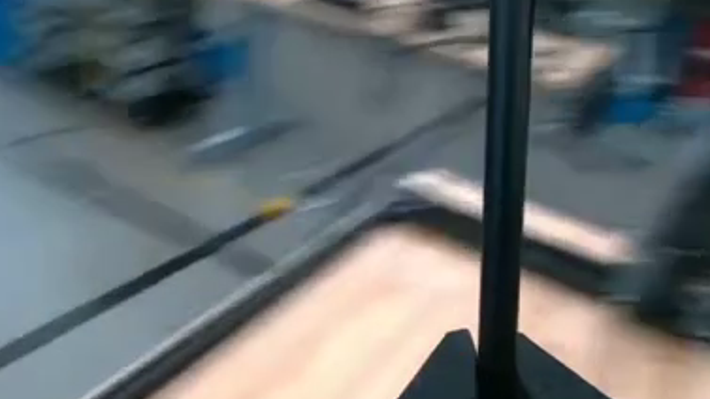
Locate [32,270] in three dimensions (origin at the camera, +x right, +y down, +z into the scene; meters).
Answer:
(-1.032, 0.235, 2.098)

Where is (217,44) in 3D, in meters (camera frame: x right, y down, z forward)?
(-0.729, -0.835, 3.533)

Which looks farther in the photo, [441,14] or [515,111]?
[441,14]

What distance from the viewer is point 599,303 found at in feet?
2.28

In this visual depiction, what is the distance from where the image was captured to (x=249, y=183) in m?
2.85

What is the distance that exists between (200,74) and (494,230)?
11.568ft

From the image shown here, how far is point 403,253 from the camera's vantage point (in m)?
0.75

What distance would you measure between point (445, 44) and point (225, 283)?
112.2 cm

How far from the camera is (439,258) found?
74.9cm

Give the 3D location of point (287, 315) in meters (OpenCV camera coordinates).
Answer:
(-0.067, 0.118, 0.624)

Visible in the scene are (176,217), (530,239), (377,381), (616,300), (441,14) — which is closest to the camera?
(377,381)

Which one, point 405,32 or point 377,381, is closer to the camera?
point 377,381

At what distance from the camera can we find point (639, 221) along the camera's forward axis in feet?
9.85

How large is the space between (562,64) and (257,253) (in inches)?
51.00

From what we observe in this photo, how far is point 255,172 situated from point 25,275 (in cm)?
112.8

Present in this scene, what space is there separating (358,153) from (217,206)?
940mm

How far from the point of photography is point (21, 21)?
3417mm

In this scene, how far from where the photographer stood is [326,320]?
620mm

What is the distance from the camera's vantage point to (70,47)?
3268 millimetres

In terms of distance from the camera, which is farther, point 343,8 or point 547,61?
point 343,8

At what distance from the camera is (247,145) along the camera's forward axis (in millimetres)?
3211

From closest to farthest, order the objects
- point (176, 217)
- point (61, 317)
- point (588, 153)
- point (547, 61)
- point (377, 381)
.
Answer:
point (377, 381)
point (61, 317)
point (547, 61)
point (176, 217)
point (588, 153)

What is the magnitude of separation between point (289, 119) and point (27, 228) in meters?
1.57
